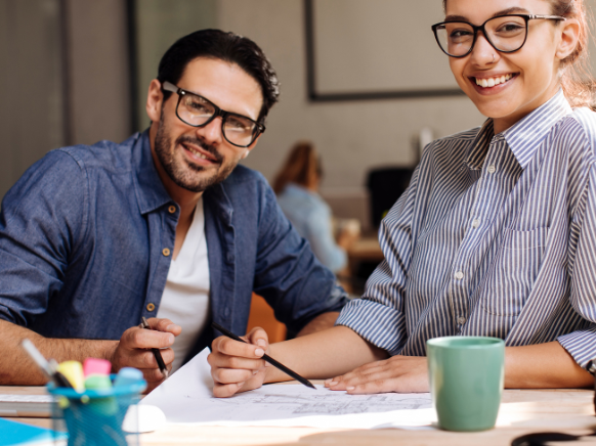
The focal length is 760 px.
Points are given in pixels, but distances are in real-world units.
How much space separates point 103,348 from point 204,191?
509mm

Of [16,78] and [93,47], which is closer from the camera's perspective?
[16,78]

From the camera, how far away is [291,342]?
1237 millimetres

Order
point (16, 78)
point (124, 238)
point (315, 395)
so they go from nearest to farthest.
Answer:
1. point (315, 395)
2. point (124, 238)
3. point (16, 78)

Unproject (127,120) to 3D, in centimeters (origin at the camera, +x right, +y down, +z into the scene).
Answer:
(-141, -85, 621)

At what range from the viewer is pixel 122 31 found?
6.11 m

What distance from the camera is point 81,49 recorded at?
19.3ft

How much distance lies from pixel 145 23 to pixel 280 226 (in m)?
4.87

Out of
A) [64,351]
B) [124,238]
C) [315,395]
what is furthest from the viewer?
[124,238]

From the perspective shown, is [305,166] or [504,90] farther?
[305,166]

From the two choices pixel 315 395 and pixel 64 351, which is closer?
pixel 315 395

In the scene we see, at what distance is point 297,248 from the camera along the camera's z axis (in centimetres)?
175

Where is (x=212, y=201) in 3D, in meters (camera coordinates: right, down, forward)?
(-0.19, -0.05, 1.65)

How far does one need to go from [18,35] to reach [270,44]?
208 cm

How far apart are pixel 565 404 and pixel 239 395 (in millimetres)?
429

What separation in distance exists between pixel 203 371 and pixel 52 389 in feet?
1.63

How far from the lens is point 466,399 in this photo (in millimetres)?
808

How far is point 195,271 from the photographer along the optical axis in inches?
63.2

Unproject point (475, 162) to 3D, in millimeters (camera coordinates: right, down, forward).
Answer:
(307, -105, 1308)

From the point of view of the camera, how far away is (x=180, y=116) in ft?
5.12

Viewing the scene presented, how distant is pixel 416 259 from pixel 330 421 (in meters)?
0.49

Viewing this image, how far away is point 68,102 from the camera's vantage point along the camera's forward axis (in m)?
5.60

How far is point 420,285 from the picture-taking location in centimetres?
128
